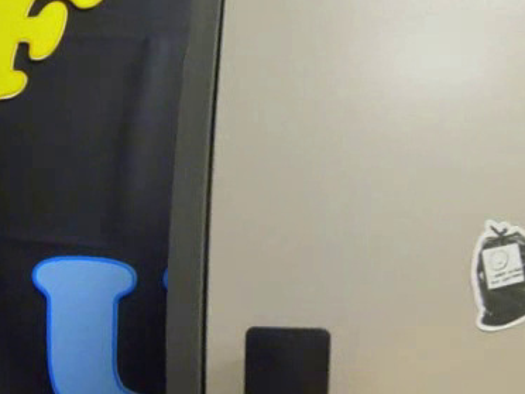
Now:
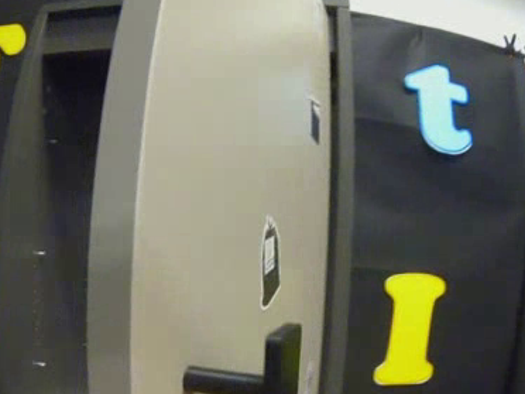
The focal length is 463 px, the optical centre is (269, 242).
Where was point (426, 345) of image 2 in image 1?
out of view
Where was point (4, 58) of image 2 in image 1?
[76, 12]
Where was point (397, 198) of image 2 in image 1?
out of view
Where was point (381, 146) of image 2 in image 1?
hidden
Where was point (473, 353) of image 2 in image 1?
out of view
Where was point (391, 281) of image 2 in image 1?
out of view
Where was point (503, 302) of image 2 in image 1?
out of view
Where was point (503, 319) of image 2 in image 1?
out of view
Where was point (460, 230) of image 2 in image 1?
out of view
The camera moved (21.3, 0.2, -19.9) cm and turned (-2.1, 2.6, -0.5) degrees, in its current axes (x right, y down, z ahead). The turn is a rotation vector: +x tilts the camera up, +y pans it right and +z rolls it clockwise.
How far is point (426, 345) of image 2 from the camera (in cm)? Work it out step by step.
In image 1: out of view, so can't triangulate
Depth by eye ≈ 109.8 cm
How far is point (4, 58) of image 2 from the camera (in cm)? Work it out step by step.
In image 1: (76, 12)
Lens distortion: too large to triangulate
Depth by eye ≈ 79.7 cm
